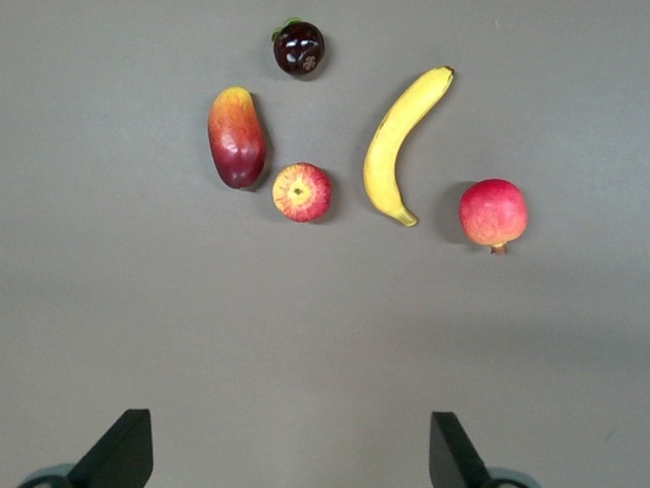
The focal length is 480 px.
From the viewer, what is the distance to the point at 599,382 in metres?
0.602

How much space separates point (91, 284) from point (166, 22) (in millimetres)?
368

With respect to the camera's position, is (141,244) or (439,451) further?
(141,244)

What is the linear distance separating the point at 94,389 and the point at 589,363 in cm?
68.3

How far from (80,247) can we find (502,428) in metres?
0.629

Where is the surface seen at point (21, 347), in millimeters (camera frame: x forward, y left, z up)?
(685, 449, -153)

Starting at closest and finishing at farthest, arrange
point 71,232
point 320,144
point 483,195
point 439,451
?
point 439,451, point 483,195, point 320,144, point 71,232

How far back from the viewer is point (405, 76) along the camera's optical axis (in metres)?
0.589

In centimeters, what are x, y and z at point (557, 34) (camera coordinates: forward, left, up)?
(56.5, -27.5, 24.7)

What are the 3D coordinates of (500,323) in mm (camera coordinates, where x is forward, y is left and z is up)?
(608, -225, -103)

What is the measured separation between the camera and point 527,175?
1.920 feet

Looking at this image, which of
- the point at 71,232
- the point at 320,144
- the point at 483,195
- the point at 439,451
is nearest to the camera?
the point at 439,451

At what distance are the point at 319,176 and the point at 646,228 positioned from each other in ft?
1.321

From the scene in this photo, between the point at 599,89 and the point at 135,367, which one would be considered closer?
the point at 599,89

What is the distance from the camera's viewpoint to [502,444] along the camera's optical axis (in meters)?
0.625

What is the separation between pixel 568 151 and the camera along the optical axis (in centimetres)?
57.7

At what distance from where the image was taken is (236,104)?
1.866ft

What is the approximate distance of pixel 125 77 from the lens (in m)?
0.625

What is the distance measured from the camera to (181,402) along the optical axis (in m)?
0.668

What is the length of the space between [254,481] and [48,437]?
0.322m

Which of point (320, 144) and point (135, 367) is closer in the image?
point (320, 144)

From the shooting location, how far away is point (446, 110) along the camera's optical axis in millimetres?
588

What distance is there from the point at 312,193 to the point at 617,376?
45.2 cm
